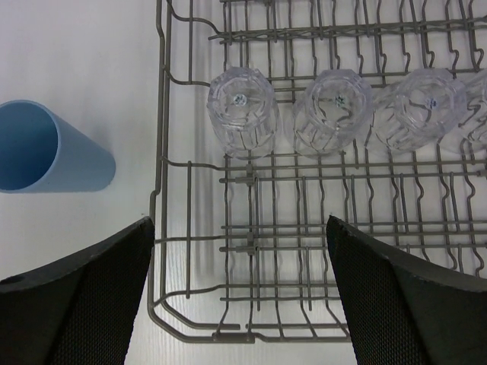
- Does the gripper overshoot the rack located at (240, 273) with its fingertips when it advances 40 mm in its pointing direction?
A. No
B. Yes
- A
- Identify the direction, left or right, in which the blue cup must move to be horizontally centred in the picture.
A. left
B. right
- B
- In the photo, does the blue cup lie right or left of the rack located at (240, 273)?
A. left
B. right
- A
